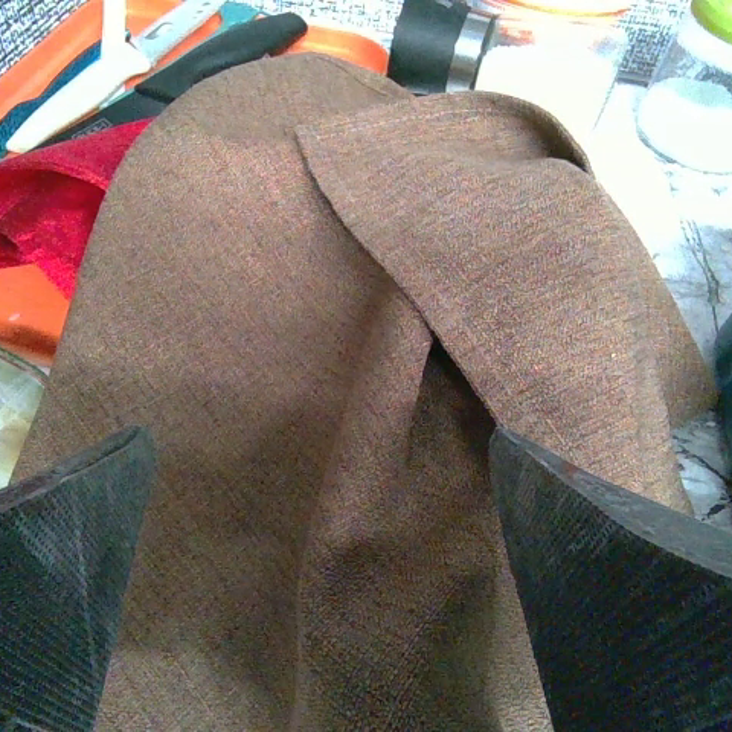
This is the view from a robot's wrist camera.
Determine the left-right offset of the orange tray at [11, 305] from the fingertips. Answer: Left: 13.4 cm
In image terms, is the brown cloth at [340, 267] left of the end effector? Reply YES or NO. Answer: NO
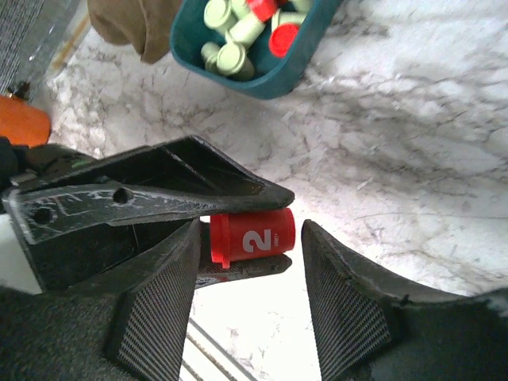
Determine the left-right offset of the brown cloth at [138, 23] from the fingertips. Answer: Left: 14.1 cm
